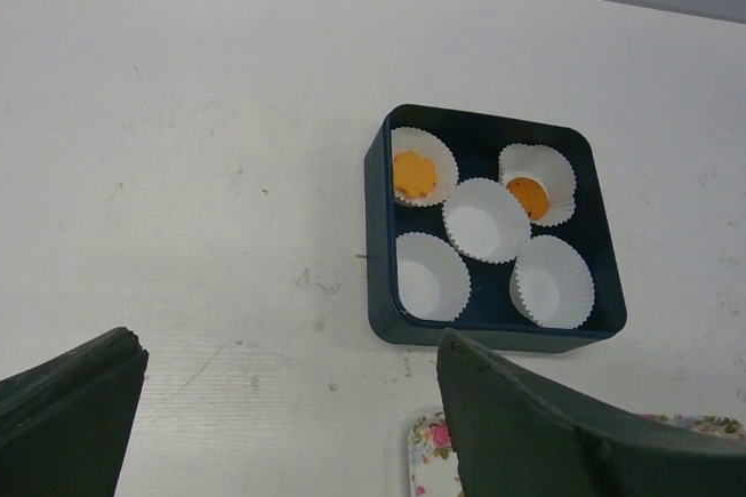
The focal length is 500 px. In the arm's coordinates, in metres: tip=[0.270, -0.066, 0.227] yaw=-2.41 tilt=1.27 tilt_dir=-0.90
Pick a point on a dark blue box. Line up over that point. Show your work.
Dark blue box: pixel (474, 134)
Going straight down, the gripper lands at: (237, 417)
Offset right in the picture: about 0.189 m
Offset up in the picture: about 0.242 m
Picture right, in the arm's axes = (cos(yaw), sin(yaw)) = (cos(-2.41), sin(-2.41)) = (-0.744, -0.668)
Picture up, in the arm's axes = (-sin(yaw), cos(yaw)) = (0.668, -0.744)
Move = offset right * picture right + offset up * picture up = 0.189 * (-0.744, -0.668) + 0.242 * (0.668, -0.744) = (0.021, -0.306) m
New position = tip + move = (0.270, -0.066) + (0.021, -0.306) = (0.291, -0.372) m
Distance to move = sqrt(0.021^2 + (-0.306)^2) = 0.307 m
Lined up already (within 0.02 m)? 0.307 >= 0.02, so no
